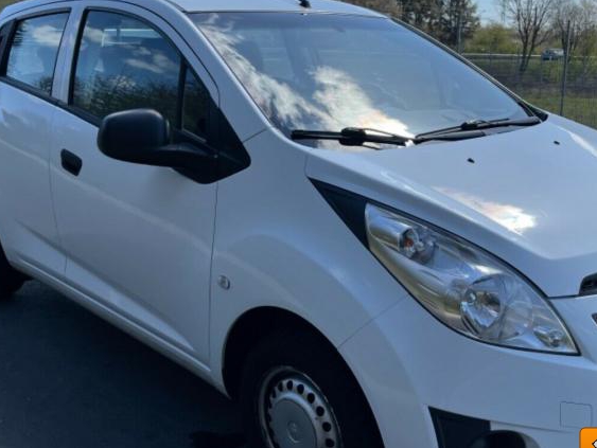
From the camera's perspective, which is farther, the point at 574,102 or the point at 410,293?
the point at 574,102

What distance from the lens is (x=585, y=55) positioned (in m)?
14.5

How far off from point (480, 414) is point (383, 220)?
625mm

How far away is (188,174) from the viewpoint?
2784 mm

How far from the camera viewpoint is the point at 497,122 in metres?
3.12

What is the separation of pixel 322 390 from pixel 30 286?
3327 millimetres

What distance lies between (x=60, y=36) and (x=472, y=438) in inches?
115

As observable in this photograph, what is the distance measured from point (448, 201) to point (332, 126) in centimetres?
66

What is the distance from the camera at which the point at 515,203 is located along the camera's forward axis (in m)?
2.30

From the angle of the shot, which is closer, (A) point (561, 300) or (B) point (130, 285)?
(A) point (561, 300)

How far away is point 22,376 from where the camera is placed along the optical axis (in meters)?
3.80

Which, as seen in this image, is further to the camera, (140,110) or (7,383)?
(7,383)

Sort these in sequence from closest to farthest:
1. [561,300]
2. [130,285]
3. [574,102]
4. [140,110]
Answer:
[561,300]
[140,110]
[130,285]
[574,102]

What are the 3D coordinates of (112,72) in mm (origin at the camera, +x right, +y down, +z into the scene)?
(-851, -701, 3395)

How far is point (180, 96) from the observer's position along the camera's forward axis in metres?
2.93

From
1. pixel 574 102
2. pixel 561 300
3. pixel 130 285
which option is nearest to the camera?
pixel 561 300

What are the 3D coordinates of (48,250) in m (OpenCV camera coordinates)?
(-1.28, 0.13, 3.89)

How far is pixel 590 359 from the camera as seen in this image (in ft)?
6.61

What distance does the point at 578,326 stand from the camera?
2026 mm

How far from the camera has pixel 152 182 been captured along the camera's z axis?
2.97 meters

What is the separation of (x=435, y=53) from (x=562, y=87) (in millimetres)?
9390

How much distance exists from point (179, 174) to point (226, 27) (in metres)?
0.68

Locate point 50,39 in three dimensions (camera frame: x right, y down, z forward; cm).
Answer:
(-131, -98, 393)
